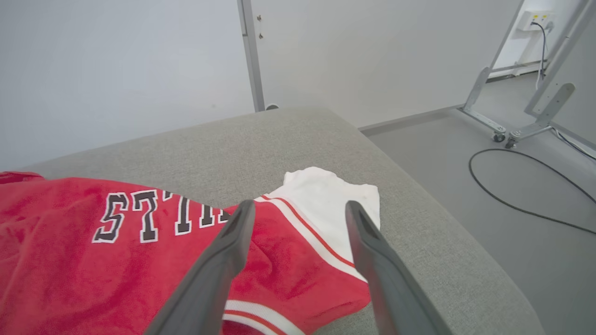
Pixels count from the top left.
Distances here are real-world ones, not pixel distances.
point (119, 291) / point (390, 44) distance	31 inches
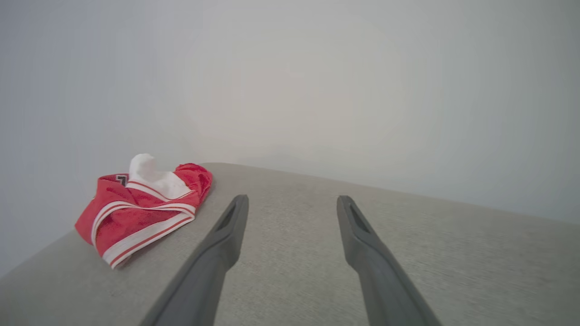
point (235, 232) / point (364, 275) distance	2 inches
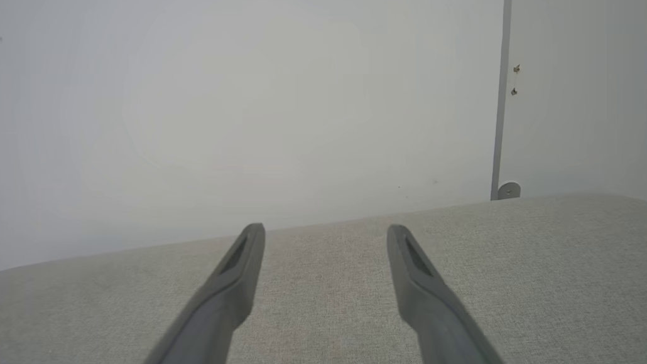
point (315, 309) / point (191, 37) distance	17 inches
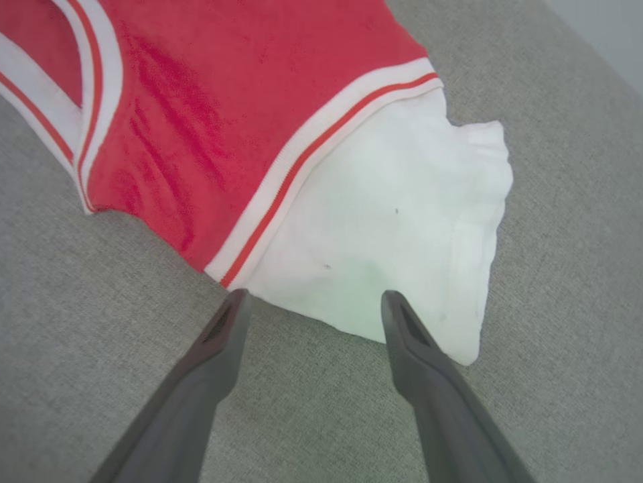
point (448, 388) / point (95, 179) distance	6 inches
